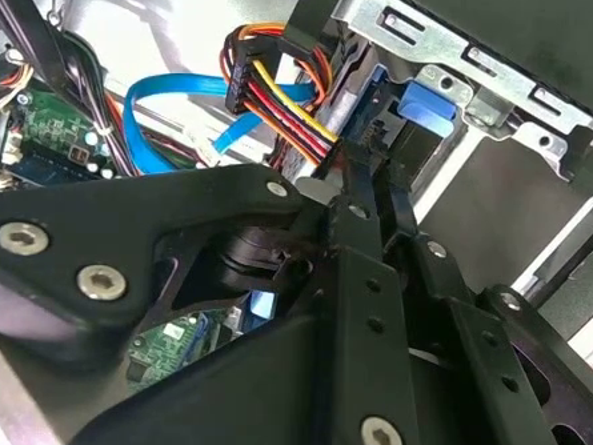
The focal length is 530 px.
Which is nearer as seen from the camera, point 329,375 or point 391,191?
point 329,375

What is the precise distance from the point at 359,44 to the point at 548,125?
80 millimetres

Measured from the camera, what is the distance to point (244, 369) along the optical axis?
0.076 metres

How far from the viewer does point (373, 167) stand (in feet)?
0.506

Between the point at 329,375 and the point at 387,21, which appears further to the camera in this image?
the point at 387,21

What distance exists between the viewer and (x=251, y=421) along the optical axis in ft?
0.228

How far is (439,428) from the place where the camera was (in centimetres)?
8.3

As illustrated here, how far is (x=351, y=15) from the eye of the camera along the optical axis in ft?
0.435

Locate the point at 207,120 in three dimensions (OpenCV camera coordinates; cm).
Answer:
(-5.5, -6.3, 33.0)

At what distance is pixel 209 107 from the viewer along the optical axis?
1.067 ft

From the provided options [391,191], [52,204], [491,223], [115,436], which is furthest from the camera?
[491,223]

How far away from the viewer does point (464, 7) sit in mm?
125

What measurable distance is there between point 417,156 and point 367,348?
4.01 inches

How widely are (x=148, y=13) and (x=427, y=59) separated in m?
0.216

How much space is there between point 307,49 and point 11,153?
0.241 m

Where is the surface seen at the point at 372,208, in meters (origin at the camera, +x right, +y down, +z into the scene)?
(0.018, -0.003, 0.126)

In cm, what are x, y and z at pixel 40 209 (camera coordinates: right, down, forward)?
(-3.8, -0.2, 8.0)

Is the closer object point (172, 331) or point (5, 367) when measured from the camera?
point (5, 367)

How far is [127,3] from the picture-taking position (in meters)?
0.299

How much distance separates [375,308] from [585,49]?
0.301ft

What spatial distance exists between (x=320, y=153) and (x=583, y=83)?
7.6cm

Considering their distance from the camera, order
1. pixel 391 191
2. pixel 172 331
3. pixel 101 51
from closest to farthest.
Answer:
pixel 391 191
pixel 101 51
pixel 172 331

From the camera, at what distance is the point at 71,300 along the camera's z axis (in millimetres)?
70
